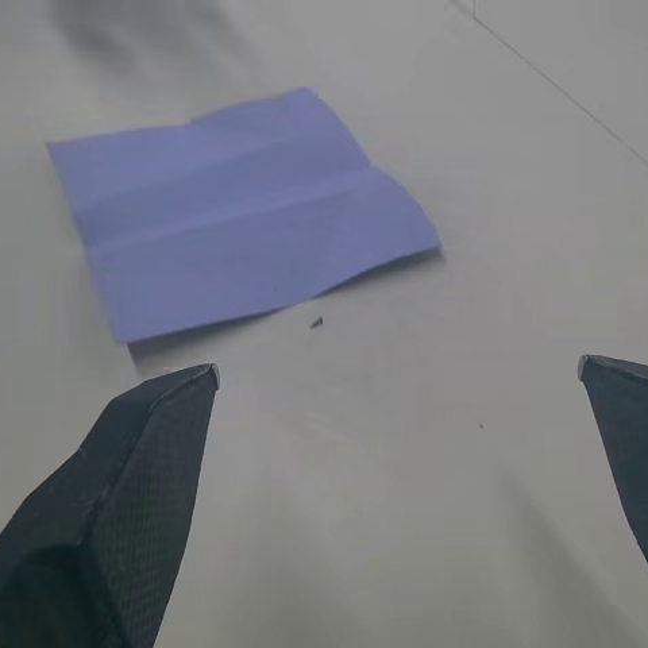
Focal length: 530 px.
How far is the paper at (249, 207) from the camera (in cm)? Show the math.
Physical span ~ 14.2 cm
Opposite edges: (85, 244), (388, 177)
Apparent span = sqrt((388 - 85)**2 + (244 - 177)**2) = 310 px
Distance from the camera = focal length * physical span / apparent span = 530 * 14.2 / 310 = 24.3 cm
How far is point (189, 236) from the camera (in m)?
0.230
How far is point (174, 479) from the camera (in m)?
0.079
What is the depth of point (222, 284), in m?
0.217
